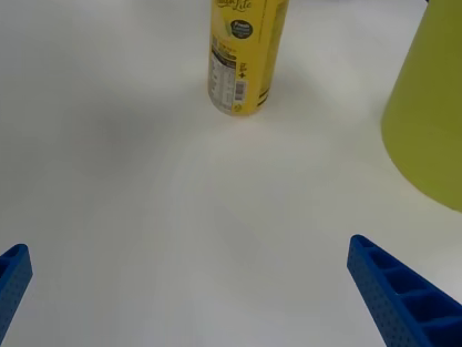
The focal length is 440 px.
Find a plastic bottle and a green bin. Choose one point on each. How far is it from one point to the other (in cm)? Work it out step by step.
Plastic bottle: at (249, 9), depth ≈ 33.4 cm
Green bin: at (432, 113), depth ≈ 34.3 cm
Offset across the image ≈ 16.6 cm
Depth offset = 34.3 - 33.4 = 0.9 cm
Distance = sqrt(offset across the image^2 + depth offset^2) = sqrt(16.6^2 + 0.9^2) = 16.6 cm
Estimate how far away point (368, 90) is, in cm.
46.5
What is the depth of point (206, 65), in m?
0.48
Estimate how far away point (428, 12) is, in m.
0.33
